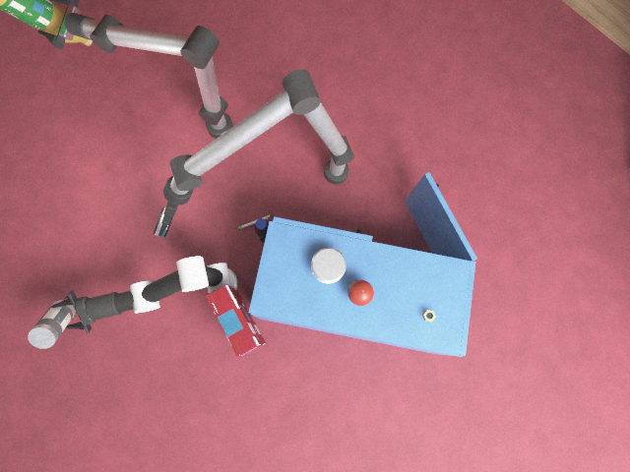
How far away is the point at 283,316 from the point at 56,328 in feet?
1.84

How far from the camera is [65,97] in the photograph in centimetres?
141.8

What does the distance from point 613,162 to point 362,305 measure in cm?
103.9

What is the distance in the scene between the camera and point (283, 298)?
1059 mm

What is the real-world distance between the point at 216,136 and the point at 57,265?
61.0 cm

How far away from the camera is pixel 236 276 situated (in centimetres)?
129.5

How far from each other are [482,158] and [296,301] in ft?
2.64

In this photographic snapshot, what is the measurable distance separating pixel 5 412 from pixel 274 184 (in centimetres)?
98.5

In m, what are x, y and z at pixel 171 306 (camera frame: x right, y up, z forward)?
(-0.419, -0.206, 1.276)

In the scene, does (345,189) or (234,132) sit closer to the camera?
(234,132)

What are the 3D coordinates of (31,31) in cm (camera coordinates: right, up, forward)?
(-95.5, 68.9, 147.0)

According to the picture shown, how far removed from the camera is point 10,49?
1.45m

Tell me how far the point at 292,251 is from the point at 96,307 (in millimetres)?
523

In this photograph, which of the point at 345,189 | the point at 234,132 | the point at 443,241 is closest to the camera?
the point at 234,132

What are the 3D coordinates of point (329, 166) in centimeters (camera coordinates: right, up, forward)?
(4.4, 21.6, 135.6)

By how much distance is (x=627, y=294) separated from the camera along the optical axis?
1329mm

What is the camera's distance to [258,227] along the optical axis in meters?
1.20

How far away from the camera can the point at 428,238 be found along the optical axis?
1.31m

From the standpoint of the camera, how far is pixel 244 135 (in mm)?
906

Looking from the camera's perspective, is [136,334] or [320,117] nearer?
[320,117]

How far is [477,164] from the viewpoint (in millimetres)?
1412

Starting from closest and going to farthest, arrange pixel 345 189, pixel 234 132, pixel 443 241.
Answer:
pixel 234 132 < pixel 443 241 < pixel 345 189

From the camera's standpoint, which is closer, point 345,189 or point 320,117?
point 320,117
